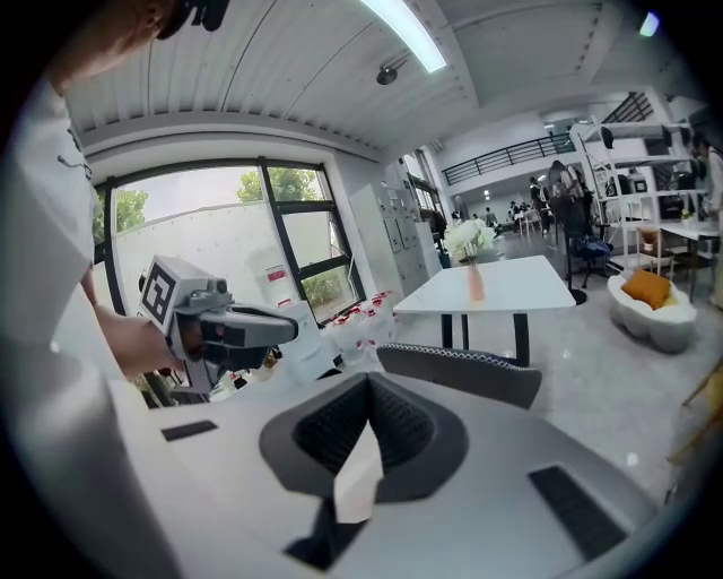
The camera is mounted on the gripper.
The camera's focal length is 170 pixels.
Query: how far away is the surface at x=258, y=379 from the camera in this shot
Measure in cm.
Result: 118.9
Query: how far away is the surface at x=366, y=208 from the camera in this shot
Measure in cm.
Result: 203.5
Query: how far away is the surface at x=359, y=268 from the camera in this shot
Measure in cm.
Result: 249.6
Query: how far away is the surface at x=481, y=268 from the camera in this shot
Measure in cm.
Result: 95.5
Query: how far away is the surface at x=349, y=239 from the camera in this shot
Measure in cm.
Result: 241.6
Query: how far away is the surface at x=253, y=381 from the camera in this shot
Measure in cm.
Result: 117.5
